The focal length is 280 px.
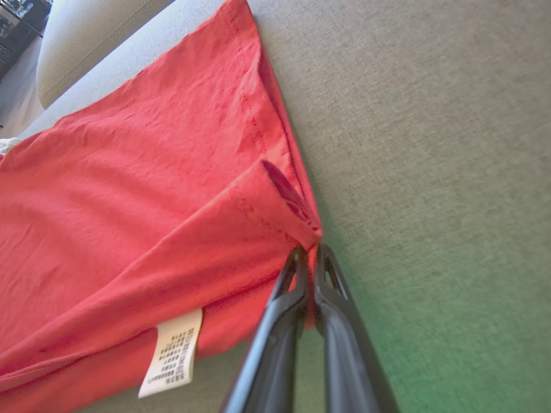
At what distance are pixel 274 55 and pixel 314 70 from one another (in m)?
0.03

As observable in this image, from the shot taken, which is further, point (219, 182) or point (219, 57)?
point (219, 57)

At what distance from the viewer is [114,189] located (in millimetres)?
200

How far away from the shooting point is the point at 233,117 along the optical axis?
17.7cm

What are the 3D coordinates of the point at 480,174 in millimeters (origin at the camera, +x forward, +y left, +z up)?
(100, -78, 12)

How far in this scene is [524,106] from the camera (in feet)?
0.33

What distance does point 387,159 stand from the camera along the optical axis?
4.68 inches

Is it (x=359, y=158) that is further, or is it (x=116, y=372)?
(x=116, y=372)

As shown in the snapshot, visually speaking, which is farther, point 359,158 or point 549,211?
point 359,158

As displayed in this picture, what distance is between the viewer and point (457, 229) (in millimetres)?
98

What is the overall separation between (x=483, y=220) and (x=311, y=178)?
0.237 ft

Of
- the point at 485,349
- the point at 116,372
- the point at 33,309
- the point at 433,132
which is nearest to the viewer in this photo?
the point at 485,349

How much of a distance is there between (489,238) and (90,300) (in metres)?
0.18

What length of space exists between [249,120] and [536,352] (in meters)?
0.16

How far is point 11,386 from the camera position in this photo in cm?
16.2

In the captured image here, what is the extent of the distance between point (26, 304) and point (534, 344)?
27.8cm

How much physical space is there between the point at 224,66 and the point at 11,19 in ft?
9.84

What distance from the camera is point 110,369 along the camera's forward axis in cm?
14.8

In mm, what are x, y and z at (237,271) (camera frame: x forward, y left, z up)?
(130, 17, -30)

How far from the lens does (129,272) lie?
0.15m

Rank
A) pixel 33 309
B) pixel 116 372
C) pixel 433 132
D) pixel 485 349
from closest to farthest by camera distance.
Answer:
pixel 485 349
pixel 433 132
pixel 116 372
pixel 33 309

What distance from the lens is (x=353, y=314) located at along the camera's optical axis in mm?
68

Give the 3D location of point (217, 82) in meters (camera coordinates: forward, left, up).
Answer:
(0.196, 0.037, 0.080)
